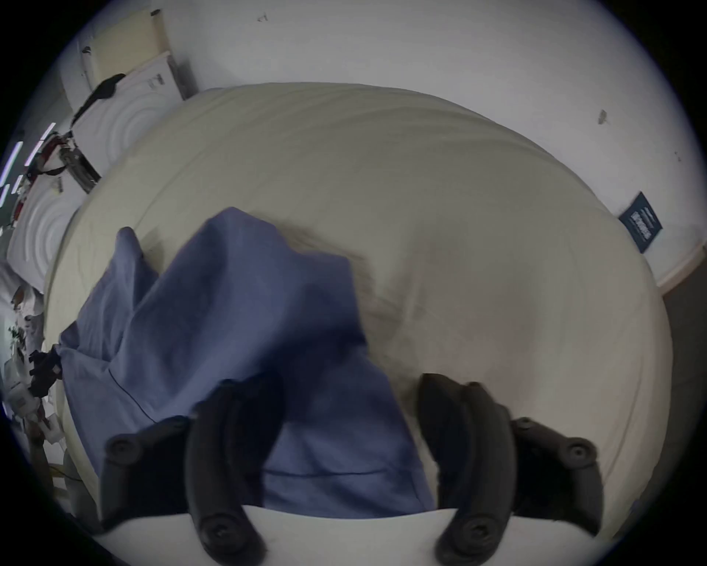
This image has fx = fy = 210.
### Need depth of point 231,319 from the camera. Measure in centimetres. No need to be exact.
~11 cm

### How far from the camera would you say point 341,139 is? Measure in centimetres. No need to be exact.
~20 cm

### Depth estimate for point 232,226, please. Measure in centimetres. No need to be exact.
~13 cm

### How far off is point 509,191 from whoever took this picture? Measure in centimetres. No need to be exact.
~17 cm

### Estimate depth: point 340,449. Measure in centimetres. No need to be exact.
~9 cm

